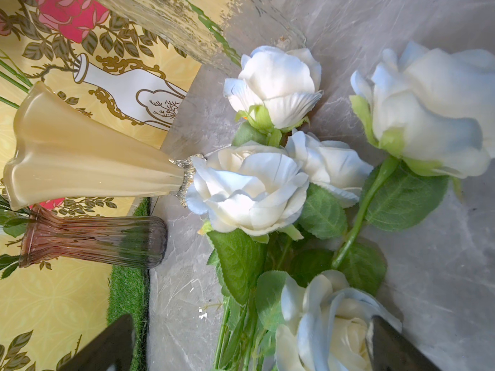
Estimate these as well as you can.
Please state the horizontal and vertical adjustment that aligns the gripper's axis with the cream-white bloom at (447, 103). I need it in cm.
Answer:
Right: 9.0 centimeters and up: 7.2 centimeters.
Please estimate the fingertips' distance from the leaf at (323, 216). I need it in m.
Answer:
Approx. 0.107 meters.
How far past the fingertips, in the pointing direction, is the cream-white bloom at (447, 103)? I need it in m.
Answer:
Approx. 0.052 meters.
